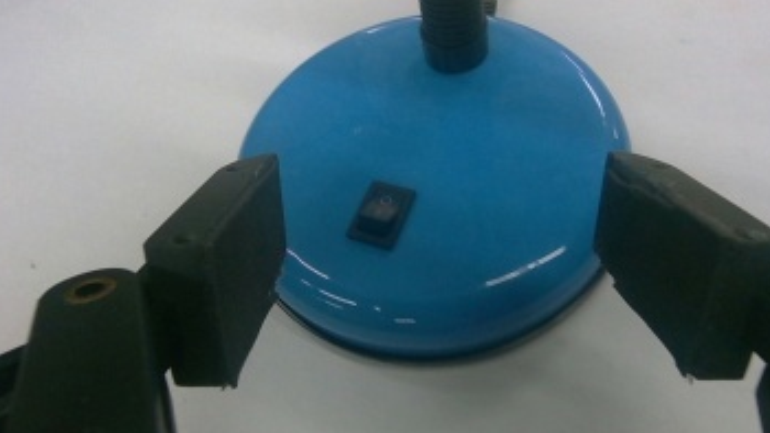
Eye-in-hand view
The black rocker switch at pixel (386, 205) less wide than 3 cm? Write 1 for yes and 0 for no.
1
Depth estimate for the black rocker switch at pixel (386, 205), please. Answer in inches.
approximately 5.8 in
